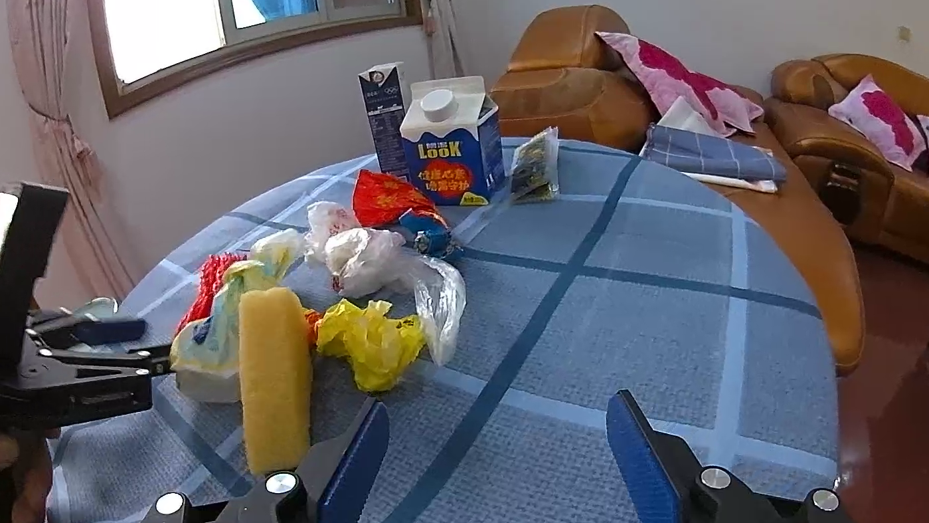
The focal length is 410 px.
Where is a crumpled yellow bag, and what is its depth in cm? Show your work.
Location: (373, 343)
Endpoints: (333, 305), (406, 369)
Size in the image = sqrt((406 - 333)^2 + (369 - 305)^2) = 97 px
True size: about 4.5 cm
Distance = focal length * true size / size in the image = 410 * 4.5 / 97 = 19.0 cm
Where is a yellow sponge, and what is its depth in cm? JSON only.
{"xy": [277, 373], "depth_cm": 16.4}
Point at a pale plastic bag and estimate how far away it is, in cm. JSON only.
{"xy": [214, 340], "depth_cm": 18.1}
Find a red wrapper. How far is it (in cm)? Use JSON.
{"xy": [386, 197], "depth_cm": 32.7}
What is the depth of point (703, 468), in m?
0.076
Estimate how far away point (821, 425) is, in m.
0.131
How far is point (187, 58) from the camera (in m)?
0.999
